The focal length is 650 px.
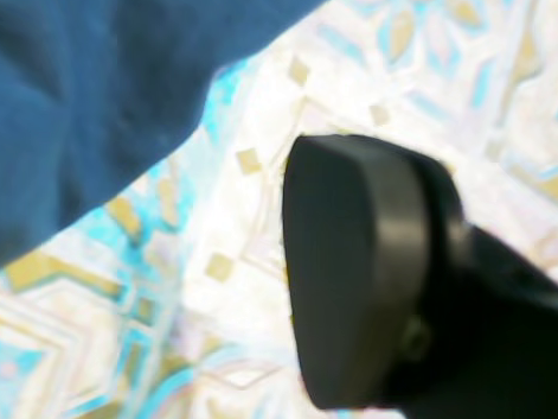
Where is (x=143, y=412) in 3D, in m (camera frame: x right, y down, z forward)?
(-0.038, 0.057, 0.177)

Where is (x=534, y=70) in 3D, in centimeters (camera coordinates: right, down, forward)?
(9.2, -5.2, 26.8)

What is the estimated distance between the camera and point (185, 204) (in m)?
0.188

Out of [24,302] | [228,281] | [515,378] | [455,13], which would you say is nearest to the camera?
[515,378]

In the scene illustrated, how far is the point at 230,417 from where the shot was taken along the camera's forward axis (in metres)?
0.192

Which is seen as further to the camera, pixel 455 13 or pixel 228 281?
pixel 455 13

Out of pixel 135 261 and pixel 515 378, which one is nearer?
pixel 515 378

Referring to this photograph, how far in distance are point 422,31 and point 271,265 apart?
0.328 feet

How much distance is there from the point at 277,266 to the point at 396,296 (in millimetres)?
122

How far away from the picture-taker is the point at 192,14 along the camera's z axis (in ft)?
0.531

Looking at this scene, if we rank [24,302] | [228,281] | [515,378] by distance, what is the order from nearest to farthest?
[515,378]
[24,302]
[228,281]

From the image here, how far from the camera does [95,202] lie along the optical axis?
6.64 inches

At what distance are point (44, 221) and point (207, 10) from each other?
2.70 inches

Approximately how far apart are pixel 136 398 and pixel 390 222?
0.119 m

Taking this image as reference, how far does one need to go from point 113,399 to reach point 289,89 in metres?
0.109

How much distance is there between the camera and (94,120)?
0.150 metres

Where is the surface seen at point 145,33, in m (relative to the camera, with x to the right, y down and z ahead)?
(-0.033, -0.044, 0.157)

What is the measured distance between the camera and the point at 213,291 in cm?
19.2

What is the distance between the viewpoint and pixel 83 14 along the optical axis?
148mm

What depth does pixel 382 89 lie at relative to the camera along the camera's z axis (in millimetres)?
229

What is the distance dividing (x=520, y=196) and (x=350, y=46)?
89mm

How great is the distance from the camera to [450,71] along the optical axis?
9.68 inches
